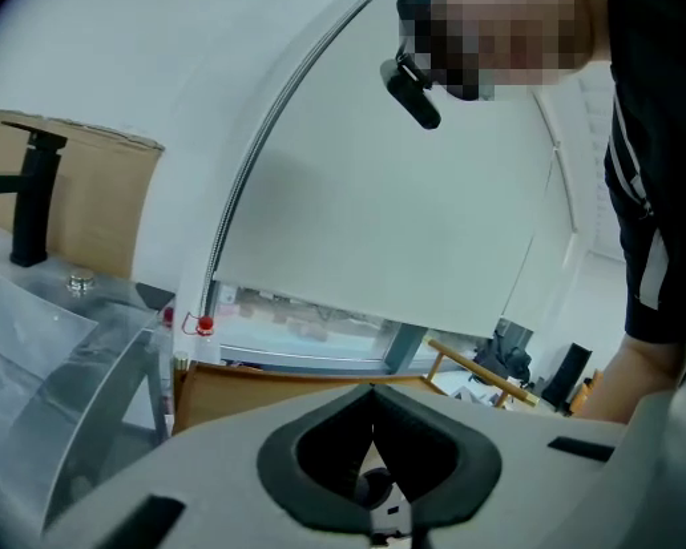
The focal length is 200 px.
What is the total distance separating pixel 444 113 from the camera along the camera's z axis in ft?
2.05

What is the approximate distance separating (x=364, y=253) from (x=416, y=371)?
0.91 meters

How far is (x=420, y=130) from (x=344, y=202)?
1.346 ft

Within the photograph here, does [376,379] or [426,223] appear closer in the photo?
[376,379]

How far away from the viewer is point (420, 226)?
721 millimetres

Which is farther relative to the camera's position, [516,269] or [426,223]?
[516,269]

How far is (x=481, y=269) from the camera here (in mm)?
960

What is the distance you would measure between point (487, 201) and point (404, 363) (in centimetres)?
96.5

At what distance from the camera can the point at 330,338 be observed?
1099 mm

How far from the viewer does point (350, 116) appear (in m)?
0.52

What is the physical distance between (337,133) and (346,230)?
11.50 inches

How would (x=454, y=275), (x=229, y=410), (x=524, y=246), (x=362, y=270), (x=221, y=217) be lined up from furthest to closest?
(x=524, y=246) → (x=454, y=275) → (x=362, y=270) → (x=221, y=217) → (x=229, y=410)

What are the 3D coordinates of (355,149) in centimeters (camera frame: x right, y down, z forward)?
(3.0, -38.0, 55.8)

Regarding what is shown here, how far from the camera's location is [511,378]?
156.4cm

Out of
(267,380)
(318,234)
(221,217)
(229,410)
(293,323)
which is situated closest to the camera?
(229,410)

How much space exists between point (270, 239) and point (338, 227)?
0.20 metres

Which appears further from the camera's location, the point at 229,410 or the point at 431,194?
the point at 431,194

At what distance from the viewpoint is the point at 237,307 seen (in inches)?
35.77

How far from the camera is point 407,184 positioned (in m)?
0.65

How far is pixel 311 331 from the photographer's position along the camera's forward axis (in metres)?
1.05

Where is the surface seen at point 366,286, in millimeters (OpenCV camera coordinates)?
(81, 42, 696)

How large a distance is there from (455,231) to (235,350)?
1047 mm

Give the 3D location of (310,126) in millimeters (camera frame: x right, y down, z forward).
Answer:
(-100, -411, 497)
